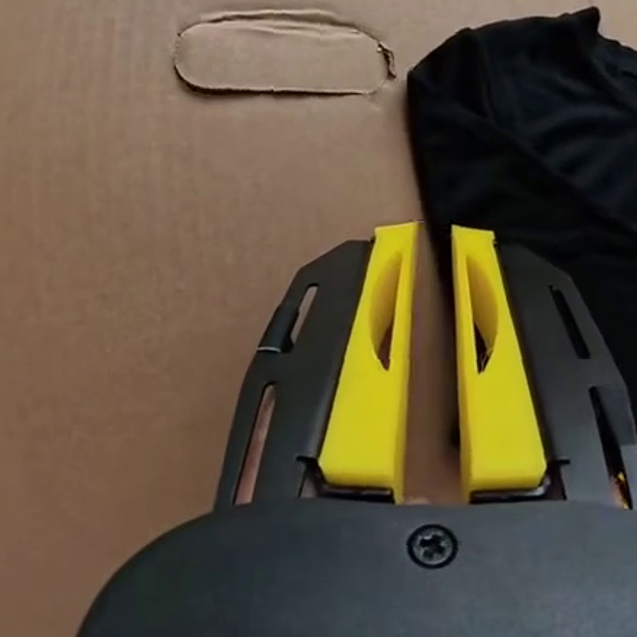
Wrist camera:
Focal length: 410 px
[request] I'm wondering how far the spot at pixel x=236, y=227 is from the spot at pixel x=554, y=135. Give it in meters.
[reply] 0.236 m
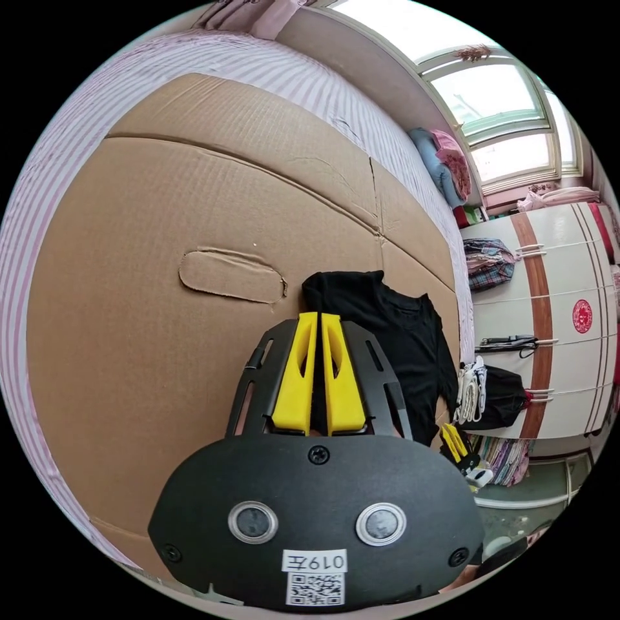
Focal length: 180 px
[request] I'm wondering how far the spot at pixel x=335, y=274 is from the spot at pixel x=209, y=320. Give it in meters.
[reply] 0.189 m
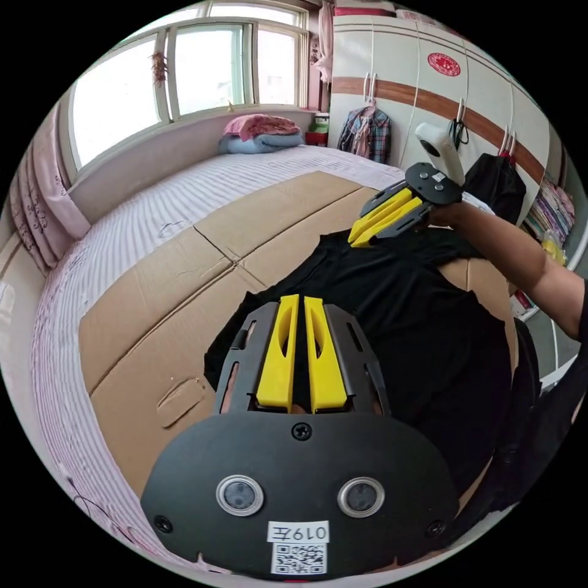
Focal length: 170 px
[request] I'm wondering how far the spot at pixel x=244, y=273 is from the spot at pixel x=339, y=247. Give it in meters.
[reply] 0.265 m
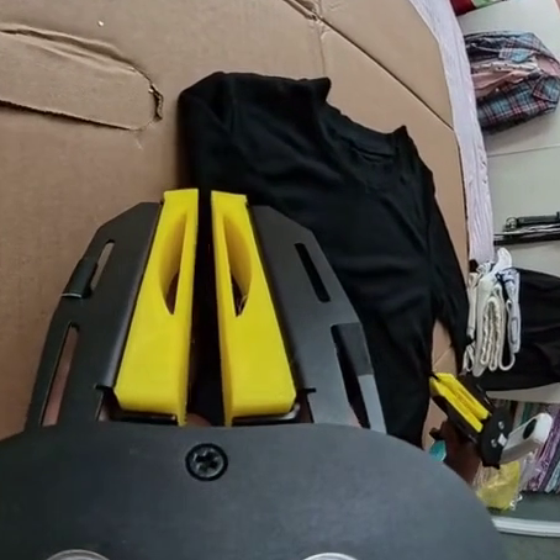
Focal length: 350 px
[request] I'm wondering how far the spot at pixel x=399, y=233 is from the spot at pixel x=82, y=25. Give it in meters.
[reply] 0.502 m
